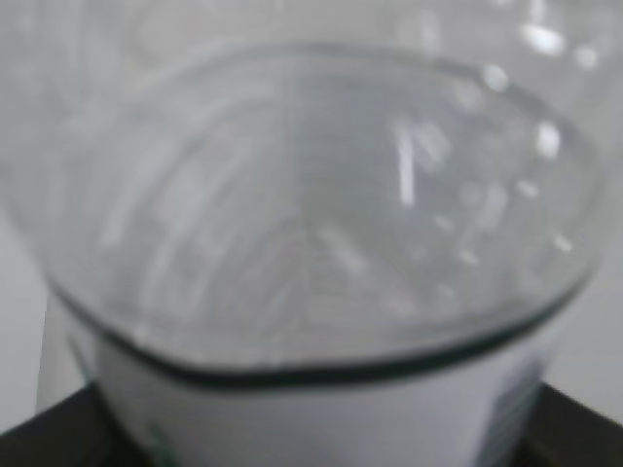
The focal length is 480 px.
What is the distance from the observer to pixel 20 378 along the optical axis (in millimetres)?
349

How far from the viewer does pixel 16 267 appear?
0.358 m

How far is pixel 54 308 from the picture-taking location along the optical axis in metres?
0.395

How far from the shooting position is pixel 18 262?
0.361m

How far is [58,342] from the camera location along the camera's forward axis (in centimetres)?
39.8
